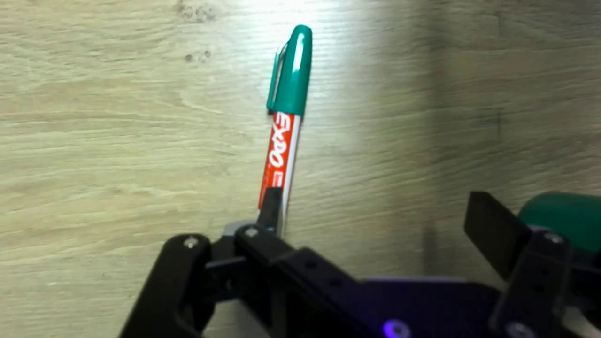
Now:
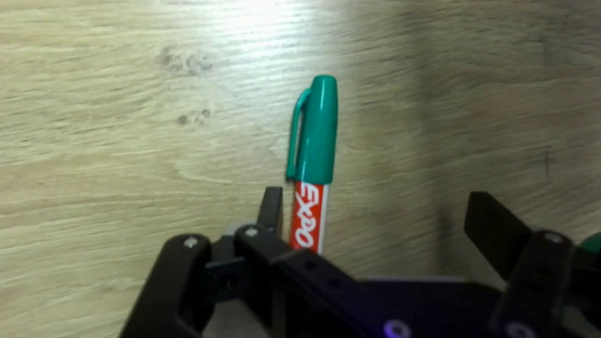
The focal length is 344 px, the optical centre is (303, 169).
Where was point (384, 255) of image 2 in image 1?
[347, 188]
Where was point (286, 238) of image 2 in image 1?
[263, 163]
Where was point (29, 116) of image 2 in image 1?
[73, 45]
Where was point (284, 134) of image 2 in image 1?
[268, 76]
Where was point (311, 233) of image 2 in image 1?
[281, 154]
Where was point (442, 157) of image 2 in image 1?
[403, 108]
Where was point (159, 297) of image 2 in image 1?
on the gripper
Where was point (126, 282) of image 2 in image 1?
[132, 184]
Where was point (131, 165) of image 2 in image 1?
[145, 90]
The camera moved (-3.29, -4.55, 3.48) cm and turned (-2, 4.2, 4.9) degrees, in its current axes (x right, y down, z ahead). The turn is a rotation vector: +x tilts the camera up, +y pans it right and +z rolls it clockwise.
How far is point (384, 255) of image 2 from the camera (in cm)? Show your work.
In image 1: (347, 188)
Lens distortion: small
Corrected for the turn = (347, 188) rotated by (2, -4.2, -4.9) degrees = (322, 173)
Disparity in y = 173 - 255 = -82 px
Pixels from centre = 173 - 169 = 4 px
Depth = (focal length · move down - pixels from centre · move ahead) / disparity = (344 · (-4.55) - 4 · 3.48) / (-82) = (-1565.2 - 13.92) / (-82) = -1579.12 / (-82) = 19.3 cm
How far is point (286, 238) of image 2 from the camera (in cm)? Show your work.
In image 1: (263, 163)
Lens distortion: small
Corrected for the turn = (263, 163) rotated by (2, -4.2, -4.9) degrees = (236, 155)
Disparity in y = 155 - 238 = -83 px
Pixels from centre = 155 - 169 = -14 px
Depth = (focal length · move down - pixels from centre · move ahead) / disparity = (344 · (-4.55) - (-14) · 3.48) / (-83) = (-1565.2 - (-48.72)) / (-83) = -1516.48 / (-83) = 18.3 cm
